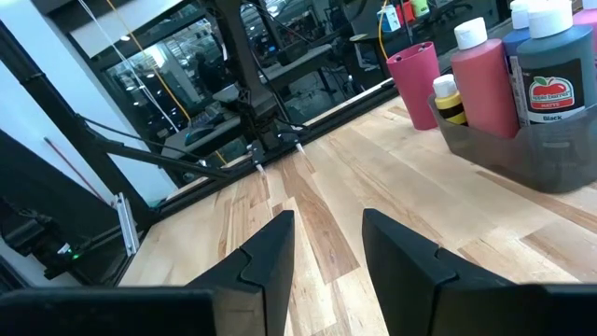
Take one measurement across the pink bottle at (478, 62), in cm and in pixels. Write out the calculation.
Real span: about 12.5 cm
Edges: (470, 20), (493, 135)
Apparent span = sqrt((493 - 470)^2 + (135 - 20)^2) = 117 px
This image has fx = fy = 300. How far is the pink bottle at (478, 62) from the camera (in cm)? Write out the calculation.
Distance from the camera = focal length * real span / apparent span = 300 * 12.5 / 117 = 32.1 cm
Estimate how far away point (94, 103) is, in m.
3.396
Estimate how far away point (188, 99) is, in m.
3.833
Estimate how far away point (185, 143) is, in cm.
115.8
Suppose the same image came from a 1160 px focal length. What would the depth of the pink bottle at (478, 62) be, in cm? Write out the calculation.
Distance from the camera = focal length * real span / apparent span = 1160 * 12.5 / 117 = 123.9 cm
